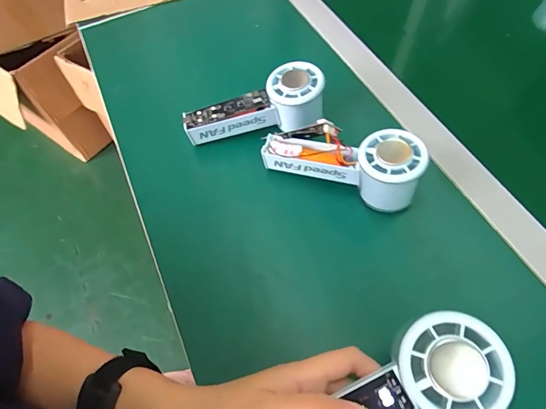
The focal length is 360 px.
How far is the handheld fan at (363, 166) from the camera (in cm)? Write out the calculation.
Opposite edges: (267, 135), (415, 192)
True span ~ 15.2 cm
Span in the image = sqrt((415 - 267)**2 + (192 - 135)**2) = 159 px
Depth = focal length * true span / span in the image = 360 * 15.2 / 159 = 34.4 cm
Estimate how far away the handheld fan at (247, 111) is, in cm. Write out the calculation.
Opposite edges: (185, 133), (325, 84)
True span ~ 16.0 cm
Span in the image = sqrt((325 - 185)**2 + (133 - 84)**2) = 148 px
Depth = focal length * true span / span in the image = 360 * 16.0 / 148 = 38.9 cm
